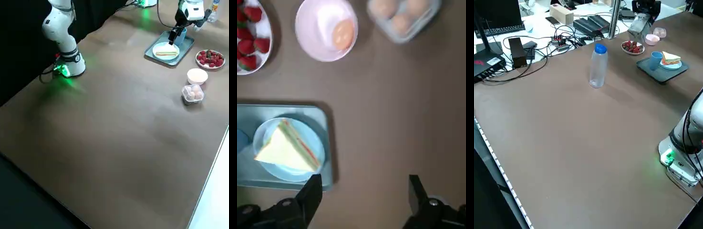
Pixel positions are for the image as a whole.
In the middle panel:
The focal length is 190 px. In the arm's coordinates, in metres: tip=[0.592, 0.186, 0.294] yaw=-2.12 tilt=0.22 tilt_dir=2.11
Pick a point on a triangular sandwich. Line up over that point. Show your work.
Triangular sandwich: at (287, 150)
Going straight down, the gripper lands at: (385, 100)
Offset right in the picture: about -0.226 m
Offset up in the picture: about -0.108 m
Picture right, in the arm's axes = (cos(yaw), sin(yaw)) = (cos(-2.12), sin(-2.12)) = (-0.522, -0.853)
Picture up, in the arm's axes = (-sin(yaw), cos(yaw)) = (0.853, -0.522)
Move = offset right * picture right + offset up * picture up = -0.226 * (-0.522, -0.853) + (-0.108) * (0.853, -0.522) = (0.026, 0.249) m
Target = tip + move = (0.592, 0.186) + (0.026, 0.249) = (0.618, 0.435) m
Length of the move = sqrt(0.026^2 + 0.249^2) = 0.250 m
Lined up before moving (within 0.02 m)? 0.250 >= 0.02, so no
